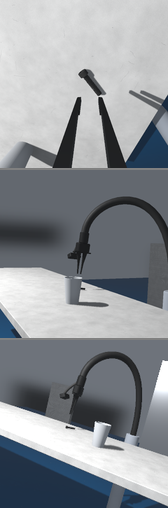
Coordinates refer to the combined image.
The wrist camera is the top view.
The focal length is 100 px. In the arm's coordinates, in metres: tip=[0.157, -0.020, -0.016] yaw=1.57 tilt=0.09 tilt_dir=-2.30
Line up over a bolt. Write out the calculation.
Bolt: pixel (89, 81)
Going straight down, the gripper lands at: (93, 71)
Error right in the picture ~ -0.005 m
Error up in the picture ~ -0.014 m
Picture right, in the arm's axes = (cos(yaw), sin(yaw)) = (cos(1.57), sin(1.57)) = (0.001, 1.000)
Picture up, in the arm's axes = (-sin(yaw), cos(yaw)) = (-1.000, 0.001)
Move = error right * picture right + error up * picture up = -0.005 * (0.001, 1.000) + (-0.014) * (-1.000, 0.001) = (0.014, -0.005) m
Goal = tip + move = (0.157, -0.020) + (0.014, -0.005) = (0.171, -0.025) m
Length of the move = sqrt(0.014**2 + (-0.005)**2) = 0.015 m
Lined up before moving (within 0.02 m)? 0.015 < 0.02, so yes
